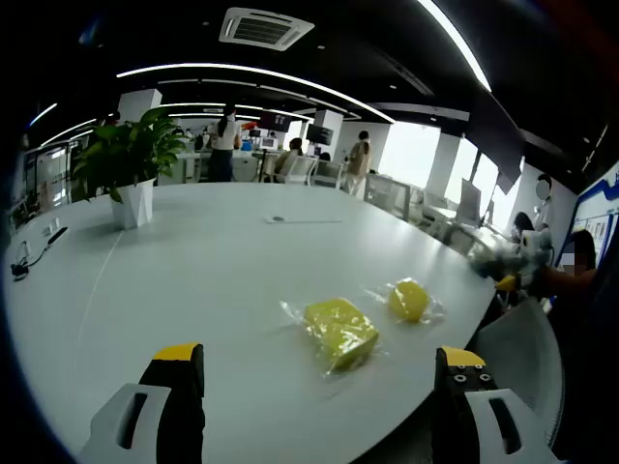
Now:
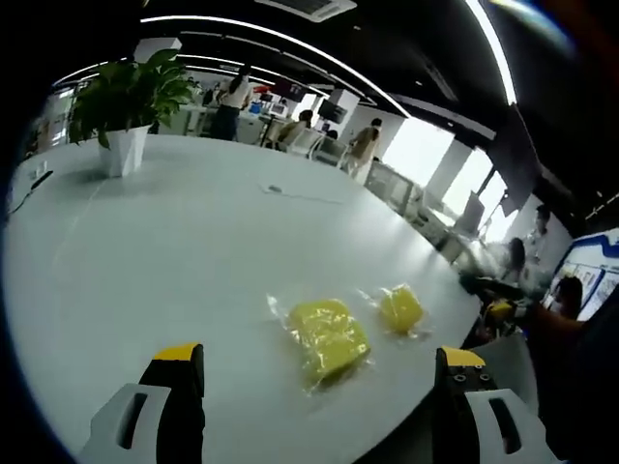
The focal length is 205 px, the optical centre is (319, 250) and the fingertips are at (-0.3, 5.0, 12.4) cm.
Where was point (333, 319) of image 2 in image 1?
[340, 314]
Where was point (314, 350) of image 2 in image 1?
[325, 340]
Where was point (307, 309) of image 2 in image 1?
[316, 309]
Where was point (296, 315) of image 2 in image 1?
[308, 315]
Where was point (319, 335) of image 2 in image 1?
[329, 329]
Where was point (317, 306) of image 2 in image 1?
[325, 306]
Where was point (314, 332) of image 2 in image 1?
[325, 326]
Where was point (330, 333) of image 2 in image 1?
[339, 325]
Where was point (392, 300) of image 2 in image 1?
[398, 293]
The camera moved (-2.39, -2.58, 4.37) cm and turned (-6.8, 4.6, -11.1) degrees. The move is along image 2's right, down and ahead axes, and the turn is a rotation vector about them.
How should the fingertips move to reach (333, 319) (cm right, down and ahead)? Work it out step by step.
Match in image 1: (340, 314)
Lens distortion: small
With the camera's turn undone = (340, 314) rotated by (6.8, -4.6, 11.1) degrees = (313, 289)
Disparity in y = 289 - 319 = -30 px
Pixels from centre = 289 - 250 = 39 px
Depth = (focal length * move down - pixels from centre * move ahead) / disparity = (205 * (-2.58) - 39 * 4.37) / (-30) = (-528.9 - 170.43) / (-30) = -699.33 / (-30) = 23.3 cm
Right of the camera: about 1.6 cm
Down from the camera: about 8.2 cm
From the fingertips = (right, down, depth) - fingertips = (1.6, 8.2, 23.3) - (-0.3, 5.0, 12.4) = (1.9, 3.2, 10.9) cm
Would closing now pinch that exact spot? no
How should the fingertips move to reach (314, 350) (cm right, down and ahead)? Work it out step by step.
Match in image 1: (325, 340)
Lens distortion: small
With the camera's turn undone = (325, 340) rotated by (6.8, -4.6, 11.1) degrees = (294, 311)
Disparity in y = 311 - 350 = -39 px
Pixels from centre = 311 - 250 = 61 px
Depth = (focal length * move down - pixels from centre * move ahead) / disparity = (205 * (-2.58) - 61 * 4.37) / (-39) = (-528.9 - 266.57) / (-39) = -795.47 / (-39) = 20.4 cm
Right of the camera: about -0.6 cm
Down from the camera: about 10.8 cm
From the fingertips = (right, down, depth) - fingertips = (-0.6, 10.8, 20.4) - (-0.3, 5.0, 12.4) = (-0.3, 5.8, 8.0) cm
Would closing now pinch that exact spot? no
